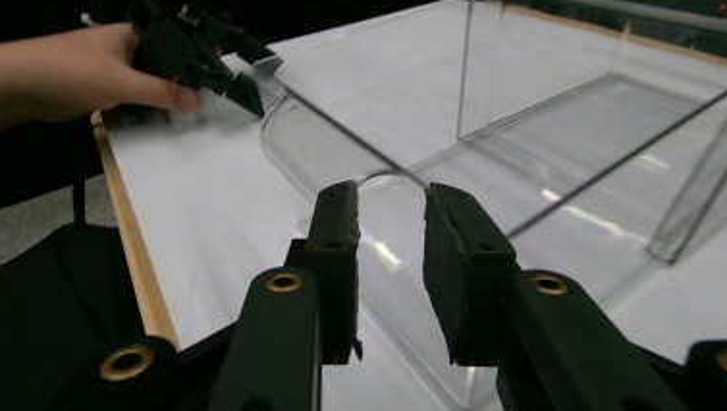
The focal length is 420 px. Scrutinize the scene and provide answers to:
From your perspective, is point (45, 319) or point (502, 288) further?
point (45, 319)

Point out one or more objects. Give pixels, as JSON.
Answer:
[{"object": "clear box", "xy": [567, 155]}]

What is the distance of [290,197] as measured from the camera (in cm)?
27.5

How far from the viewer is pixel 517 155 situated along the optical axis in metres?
0.297

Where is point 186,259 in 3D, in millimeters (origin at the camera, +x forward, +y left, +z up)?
(238, 102, -31)

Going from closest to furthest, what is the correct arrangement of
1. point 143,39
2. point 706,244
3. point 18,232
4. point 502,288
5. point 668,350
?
point 502,288
point 668,350
point 706,244
point 143,39
point 18,232

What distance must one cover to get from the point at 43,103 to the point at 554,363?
1.263 feet

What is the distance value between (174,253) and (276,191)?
75mm

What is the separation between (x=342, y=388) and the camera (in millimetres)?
175

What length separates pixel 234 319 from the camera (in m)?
0.205

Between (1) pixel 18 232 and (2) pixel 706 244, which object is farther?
(1) pixel 18 232

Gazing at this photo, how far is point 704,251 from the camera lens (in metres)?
0.221

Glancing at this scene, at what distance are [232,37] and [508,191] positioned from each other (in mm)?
291

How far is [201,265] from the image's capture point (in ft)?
0.766

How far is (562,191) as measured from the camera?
0.865 ft

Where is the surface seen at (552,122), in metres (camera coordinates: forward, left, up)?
(0.323, -0.145, 0.064)

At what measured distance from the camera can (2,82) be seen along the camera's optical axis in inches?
11.69
